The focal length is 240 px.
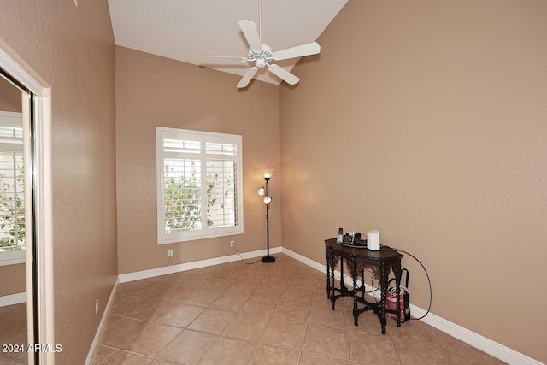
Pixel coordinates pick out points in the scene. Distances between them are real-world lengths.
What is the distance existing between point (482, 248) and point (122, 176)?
461 cm

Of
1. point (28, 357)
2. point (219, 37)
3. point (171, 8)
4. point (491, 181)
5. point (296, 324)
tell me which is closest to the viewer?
point (28, 357)

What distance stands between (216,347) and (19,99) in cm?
237

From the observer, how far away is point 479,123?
7.07ft

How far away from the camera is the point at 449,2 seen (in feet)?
7.64

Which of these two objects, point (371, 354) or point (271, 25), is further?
point (271, 25)

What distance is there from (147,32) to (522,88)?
14.8 ft

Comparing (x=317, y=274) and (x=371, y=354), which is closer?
(x=371, y=354)

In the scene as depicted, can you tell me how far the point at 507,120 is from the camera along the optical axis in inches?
78.3

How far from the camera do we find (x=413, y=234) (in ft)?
8.91

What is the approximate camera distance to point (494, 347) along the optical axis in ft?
6.81

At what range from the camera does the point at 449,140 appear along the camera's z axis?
2381mm

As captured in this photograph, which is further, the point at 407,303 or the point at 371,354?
the point at 407,303

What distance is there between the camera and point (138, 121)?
384cm

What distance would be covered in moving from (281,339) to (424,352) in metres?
1.30

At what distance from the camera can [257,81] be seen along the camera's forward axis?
4.99 meters

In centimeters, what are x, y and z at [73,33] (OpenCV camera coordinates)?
(-144, -107, 171)

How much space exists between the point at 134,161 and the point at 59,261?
8.86ft

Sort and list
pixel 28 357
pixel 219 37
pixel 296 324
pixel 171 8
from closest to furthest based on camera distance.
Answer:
1. pixel 28 357
2. pixel 296 324
3. pixel 171 8
4. pixel 219 37

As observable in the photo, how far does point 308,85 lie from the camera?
4.34m

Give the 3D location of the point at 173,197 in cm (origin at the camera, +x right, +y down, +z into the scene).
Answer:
(-174, 25, 409)

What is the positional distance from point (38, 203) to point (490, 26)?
357 cm

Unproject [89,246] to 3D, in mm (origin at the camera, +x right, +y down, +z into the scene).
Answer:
(-1595, 555, 2047)
